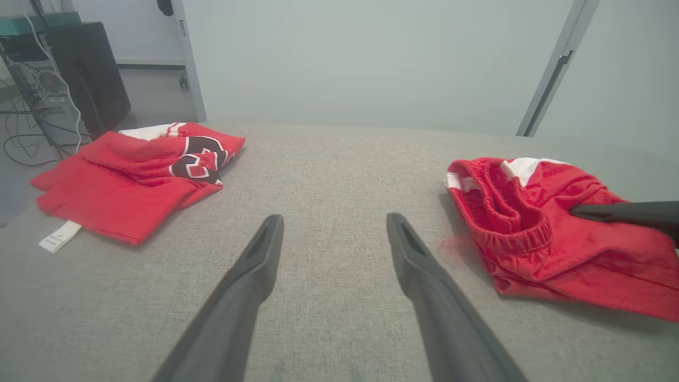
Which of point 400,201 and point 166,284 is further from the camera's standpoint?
point 400,201

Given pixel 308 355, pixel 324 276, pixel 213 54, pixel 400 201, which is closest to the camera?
pixel 308 355

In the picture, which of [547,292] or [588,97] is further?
[588,97]

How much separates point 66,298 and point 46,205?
13.3 cm

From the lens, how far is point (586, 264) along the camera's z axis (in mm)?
190

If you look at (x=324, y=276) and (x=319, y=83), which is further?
(x=319, y=83)

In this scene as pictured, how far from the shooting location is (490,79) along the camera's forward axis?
0.726m

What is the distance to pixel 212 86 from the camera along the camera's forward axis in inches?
29.01

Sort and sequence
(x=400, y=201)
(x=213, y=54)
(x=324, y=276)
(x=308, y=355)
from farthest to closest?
(x=213, y=54)
(x=400, y=201)
(x=324, y=276)
(x=308, y=355)

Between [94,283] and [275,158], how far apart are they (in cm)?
21.6

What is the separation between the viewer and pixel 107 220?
22.6 centimetres

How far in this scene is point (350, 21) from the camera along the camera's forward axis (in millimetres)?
646

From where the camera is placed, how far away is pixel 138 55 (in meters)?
2.136

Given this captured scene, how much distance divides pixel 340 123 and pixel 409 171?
50.1 cm

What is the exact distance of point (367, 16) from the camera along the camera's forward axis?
0.641 m

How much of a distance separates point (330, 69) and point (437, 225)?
0.589m

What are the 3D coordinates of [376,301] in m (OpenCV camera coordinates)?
(0.028, 0.085, 0.194)

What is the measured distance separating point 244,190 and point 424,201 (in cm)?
19.3

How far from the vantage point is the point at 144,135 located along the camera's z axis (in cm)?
33.6

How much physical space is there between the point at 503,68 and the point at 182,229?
841 millimetres

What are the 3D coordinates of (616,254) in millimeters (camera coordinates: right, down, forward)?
(199, 49, 179)

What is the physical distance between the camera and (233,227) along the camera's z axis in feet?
0.794

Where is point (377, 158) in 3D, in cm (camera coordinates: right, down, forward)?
(5.4, -3.7, 35.9)
